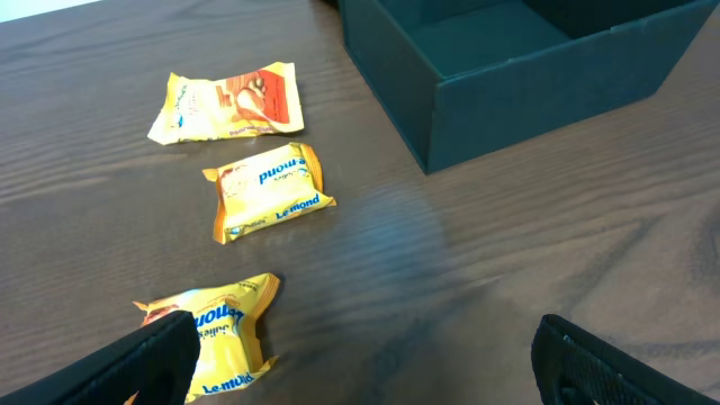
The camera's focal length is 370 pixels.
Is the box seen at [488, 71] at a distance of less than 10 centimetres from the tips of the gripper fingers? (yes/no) No.
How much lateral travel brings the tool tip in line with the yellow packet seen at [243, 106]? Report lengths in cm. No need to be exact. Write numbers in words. Nine centimetres left.
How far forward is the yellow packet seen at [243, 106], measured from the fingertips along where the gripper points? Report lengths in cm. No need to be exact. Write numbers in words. Twenty-one centimetres.
